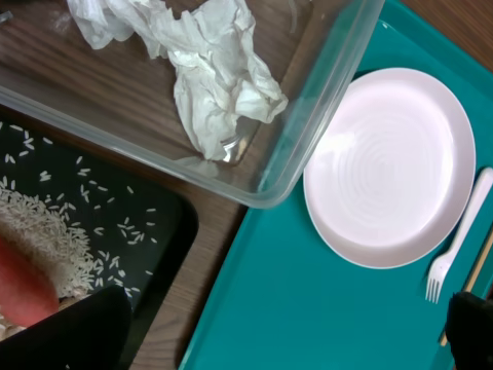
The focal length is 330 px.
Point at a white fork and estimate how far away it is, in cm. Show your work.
Location: (443, 263)
Opposite edges: (427, 299), (488, 167)
Apparent size = sqrt((488 - 427)^2 + (299 - 167)^2) = 145 px
Physical size ≈ 16.0 cm
Distance = focal length * physical size / apparent size = 330 * 16.0 / 145 = 36.4 cm
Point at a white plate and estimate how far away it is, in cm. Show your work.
Location: (389, 170)
Opposite edges: (346, 259), (441, 83)
Apparent size = sqrt((441 - 346)^2 + (259 - 83)^2) = 200 px
Physical size ≈ 19.0 cm
Distance = focal length * physical size / apparent size = 330 * 19.0 / 200 = 31.4 cm
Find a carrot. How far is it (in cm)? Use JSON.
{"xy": [15, 287], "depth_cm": 22.5}
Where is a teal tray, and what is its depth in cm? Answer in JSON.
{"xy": [305, 311], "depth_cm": 32.8}
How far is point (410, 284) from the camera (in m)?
0.36
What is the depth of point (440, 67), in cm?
33.0
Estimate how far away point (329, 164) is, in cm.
30.5
